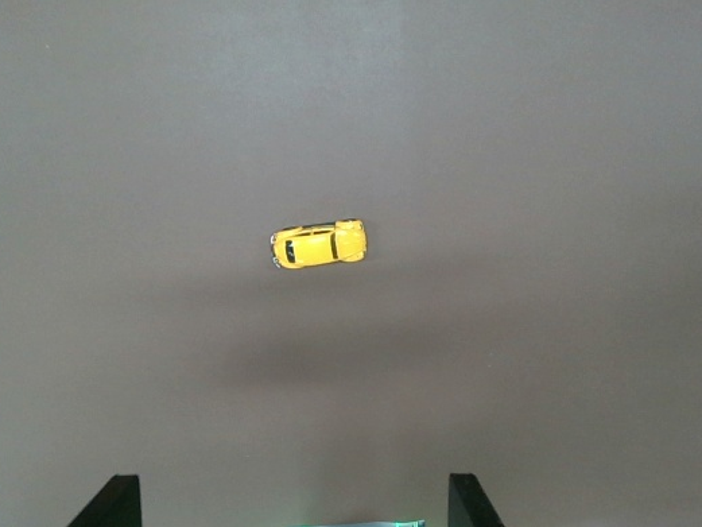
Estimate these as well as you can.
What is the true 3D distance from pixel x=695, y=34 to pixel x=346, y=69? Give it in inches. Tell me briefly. 14.9 in
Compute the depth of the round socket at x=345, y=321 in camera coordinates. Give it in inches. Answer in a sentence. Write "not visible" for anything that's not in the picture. not visible
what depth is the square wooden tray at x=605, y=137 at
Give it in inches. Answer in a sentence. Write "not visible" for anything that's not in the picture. not visible
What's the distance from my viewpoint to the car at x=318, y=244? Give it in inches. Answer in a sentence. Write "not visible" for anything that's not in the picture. Its depth is about 22.9 in.
